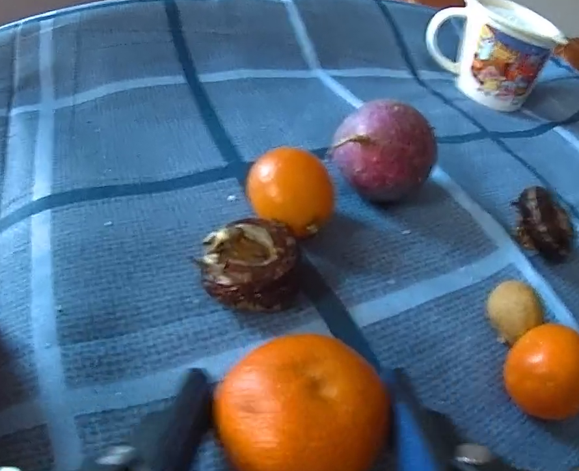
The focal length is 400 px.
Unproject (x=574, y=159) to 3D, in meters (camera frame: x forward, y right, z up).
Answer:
(0.281, 0.250, 0.075)

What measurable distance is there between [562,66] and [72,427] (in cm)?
52.8

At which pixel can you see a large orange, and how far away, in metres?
(300, 414), 0.084 metres

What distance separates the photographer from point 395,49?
1.126 feet

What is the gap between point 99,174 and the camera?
0.187 meters

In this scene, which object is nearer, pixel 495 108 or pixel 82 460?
pixel 82 460

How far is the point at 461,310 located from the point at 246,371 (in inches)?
3.97

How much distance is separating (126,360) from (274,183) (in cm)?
8.8

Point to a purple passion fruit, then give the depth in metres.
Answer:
(384,151), 0.170 metres

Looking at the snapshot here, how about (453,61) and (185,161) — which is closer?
(185,161)

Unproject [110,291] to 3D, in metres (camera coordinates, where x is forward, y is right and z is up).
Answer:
(0.139, -0.068, -0.020)

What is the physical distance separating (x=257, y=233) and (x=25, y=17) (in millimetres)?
1695

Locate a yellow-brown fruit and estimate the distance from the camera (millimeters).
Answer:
[514,311], 135 millimeters

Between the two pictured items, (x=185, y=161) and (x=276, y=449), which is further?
(x=185, y=161)

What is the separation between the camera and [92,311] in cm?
13.1

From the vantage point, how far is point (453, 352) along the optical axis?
138 mm

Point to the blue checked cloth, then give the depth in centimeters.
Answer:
[99,144], 20.5 centimeters

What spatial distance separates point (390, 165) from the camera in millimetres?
173

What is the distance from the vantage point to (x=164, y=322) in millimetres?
134

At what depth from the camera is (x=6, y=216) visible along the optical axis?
163 millimetres

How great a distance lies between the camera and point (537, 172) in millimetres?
256
